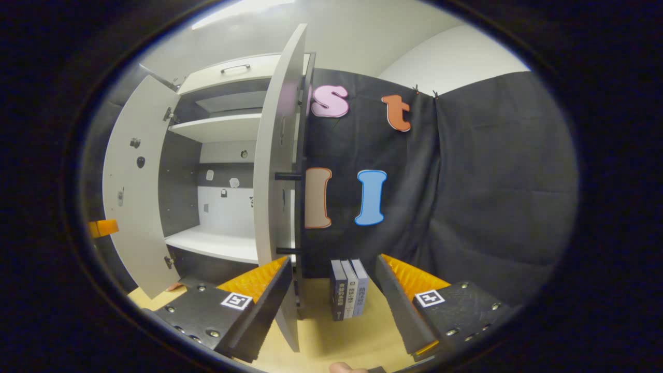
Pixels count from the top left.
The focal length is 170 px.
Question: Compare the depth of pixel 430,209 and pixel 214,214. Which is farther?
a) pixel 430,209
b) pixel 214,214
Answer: a

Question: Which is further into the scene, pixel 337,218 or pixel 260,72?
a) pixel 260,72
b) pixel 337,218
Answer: b

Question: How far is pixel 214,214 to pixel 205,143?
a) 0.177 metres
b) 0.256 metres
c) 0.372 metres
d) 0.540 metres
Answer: c

